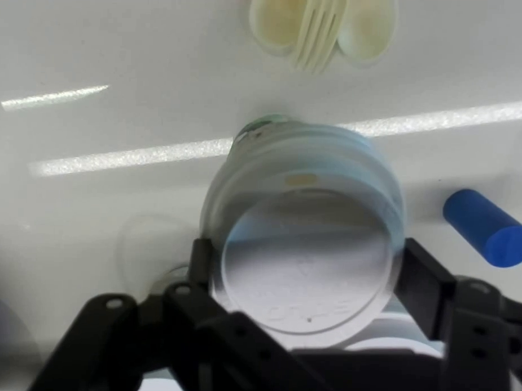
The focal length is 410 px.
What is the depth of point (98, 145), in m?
0.30
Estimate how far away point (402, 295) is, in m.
0.15
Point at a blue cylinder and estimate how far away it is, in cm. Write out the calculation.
Position in the image: (498, 236)
Endpoints: (473, 247), (501, 210)
Size in the image = sqrt((501 - 473)**2 + (247 - 210)**2) = 46 px
Actual size ~ 3.0 cm
Depth = focal length * actual size / size in the image = 410 * 3.0 / 46 = 26.7 cm
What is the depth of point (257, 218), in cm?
14.4
